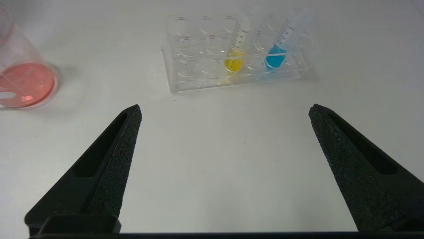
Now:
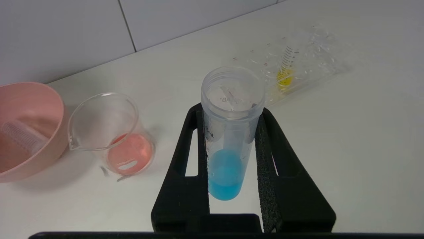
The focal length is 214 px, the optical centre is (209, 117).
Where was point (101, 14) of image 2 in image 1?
out of view
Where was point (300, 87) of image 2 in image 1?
[252, 79]
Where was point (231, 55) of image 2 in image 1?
[195, 19]
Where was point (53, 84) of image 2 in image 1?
out of view
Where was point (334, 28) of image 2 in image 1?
[322, 29]
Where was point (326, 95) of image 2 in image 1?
[276, 96]
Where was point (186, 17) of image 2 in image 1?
out of view
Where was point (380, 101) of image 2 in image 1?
hidden
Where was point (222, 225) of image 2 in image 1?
on the gripper
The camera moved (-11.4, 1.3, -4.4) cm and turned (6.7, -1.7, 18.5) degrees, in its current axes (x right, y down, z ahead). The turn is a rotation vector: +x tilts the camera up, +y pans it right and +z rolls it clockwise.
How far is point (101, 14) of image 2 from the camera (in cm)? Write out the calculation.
Same point in image 1: out of view, so can't triangulate
Estimated depth ≈ 37.7 cm
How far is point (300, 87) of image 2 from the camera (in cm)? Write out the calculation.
Same point in image 1: (252, 79)
Lens distortion: small
Without the rotation = (252, 79) rotated by (-6.7, 1.7, -18.5) degrees = (248, 91)
Shift in x = 248 - 300 = -52 px
Pixels from centre = 248 - 209 = 39 px
Depth = (focal length × move right - pixels from centre × move ahead) / shift = (214 × (-11.4) - 39 × (-4.4)) / (-52) = (-2439.6 - (-171.6)) / (-52) = -2268 / (-52) = 43.6 cm
